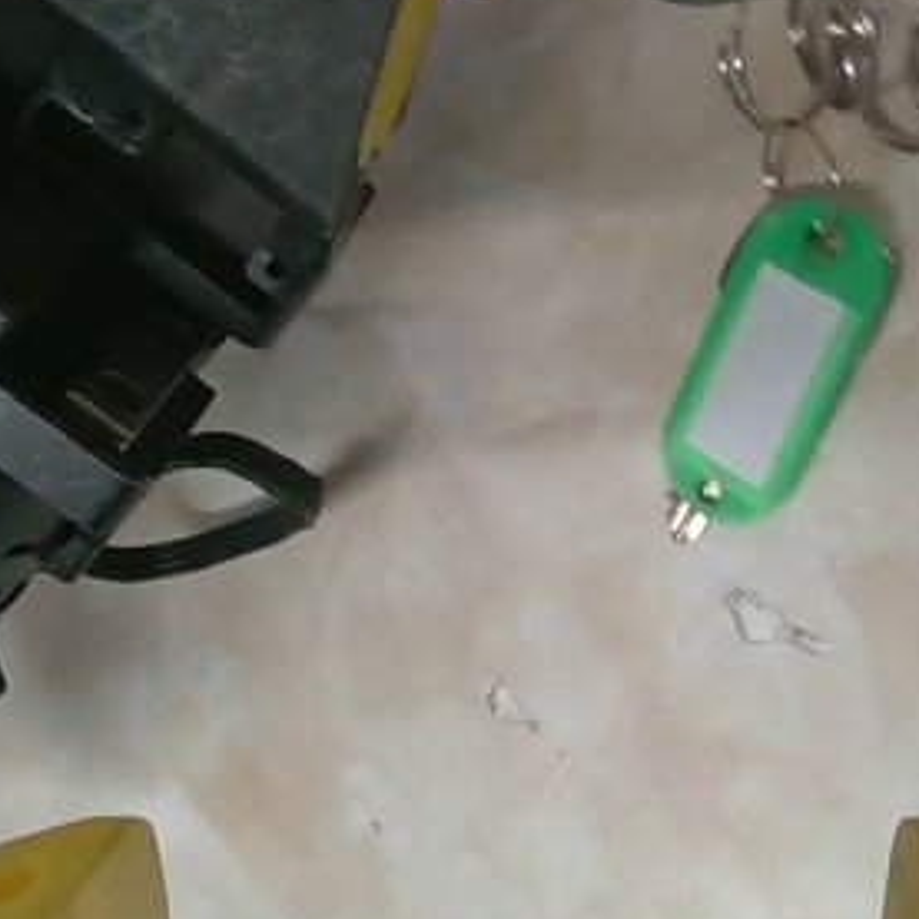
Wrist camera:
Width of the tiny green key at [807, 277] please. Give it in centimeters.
2.2 centimeters
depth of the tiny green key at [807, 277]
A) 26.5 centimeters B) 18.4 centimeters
B
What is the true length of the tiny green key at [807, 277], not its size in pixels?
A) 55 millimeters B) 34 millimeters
A
